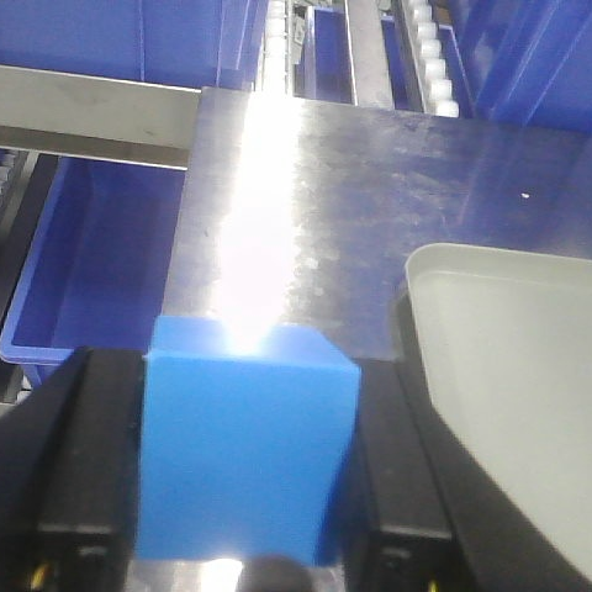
Before I pick it up, is the blue block wider than 5 centimetres? (yes/no) No
Which sits closer to the camera, the grey tray or the blue block, in this frame? The blue block
Determine the distance from the grey tray to the shiny steel tabletop. 16.8 centimetres
